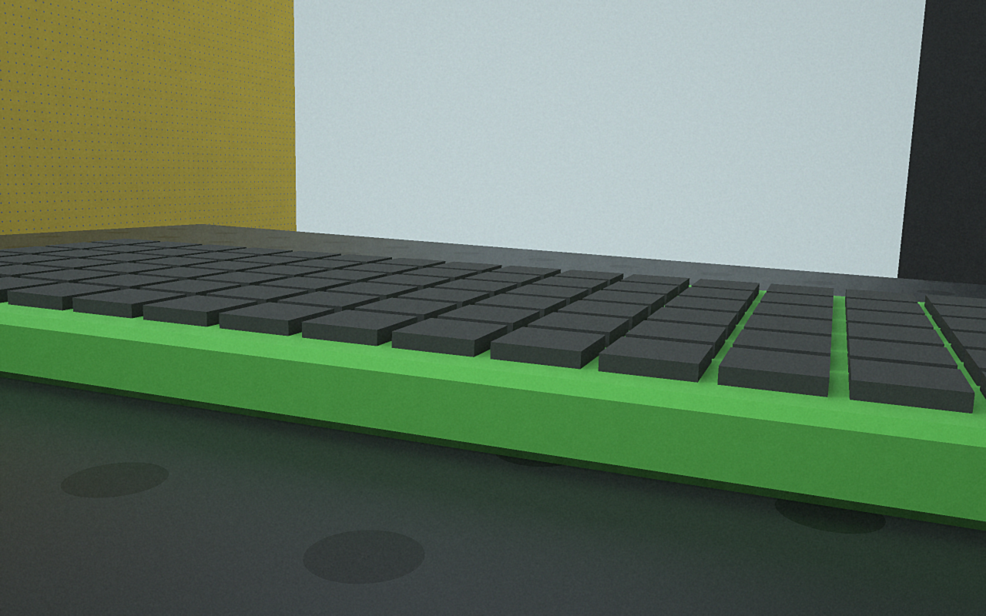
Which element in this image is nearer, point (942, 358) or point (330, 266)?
point (942, 358)

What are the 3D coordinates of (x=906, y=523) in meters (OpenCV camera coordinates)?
(0.056, 0.029, 0.117)

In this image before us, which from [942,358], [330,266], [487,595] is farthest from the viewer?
[330,266]

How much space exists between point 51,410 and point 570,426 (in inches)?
3.82

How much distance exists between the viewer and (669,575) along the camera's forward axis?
3.93 inches

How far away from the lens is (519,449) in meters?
0.137

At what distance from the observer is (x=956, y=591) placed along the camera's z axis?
3.85 inches

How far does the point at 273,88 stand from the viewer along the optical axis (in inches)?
182.99

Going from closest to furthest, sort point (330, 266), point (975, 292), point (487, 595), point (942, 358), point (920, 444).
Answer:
point (487, 595) → point (920, 444) → point (942, 358) → point (330, 266) → point (975, 292)

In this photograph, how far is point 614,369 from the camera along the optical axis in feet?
0.455

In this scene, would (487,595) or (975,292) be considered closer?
(487,595)

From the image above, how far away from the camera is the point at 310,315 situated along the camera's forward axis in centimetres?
16.8

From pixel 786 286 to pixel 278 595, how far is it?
17.5 cm

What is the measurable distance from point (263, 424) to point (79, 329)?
0.047 metres

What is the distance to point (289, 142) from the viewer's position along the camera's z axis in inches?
189.86

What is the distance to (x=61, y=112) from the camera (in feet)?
11.036

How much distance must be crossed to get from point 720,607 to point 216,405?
4.00 inches

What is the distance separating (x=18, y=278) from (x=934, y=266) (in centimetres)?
64.6

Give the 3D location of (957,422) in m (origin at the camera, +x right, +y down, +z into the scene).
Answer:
(0.063, 0.015, 0.116)

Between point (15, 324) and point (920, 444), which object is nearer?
point (920, 444)

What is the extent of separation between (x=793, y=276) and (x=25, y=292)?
0.321 metres

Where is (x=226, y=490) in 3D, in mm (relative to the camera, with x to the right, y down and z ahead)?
(-38, 26, 122)

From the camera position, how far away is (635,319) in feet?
0.584
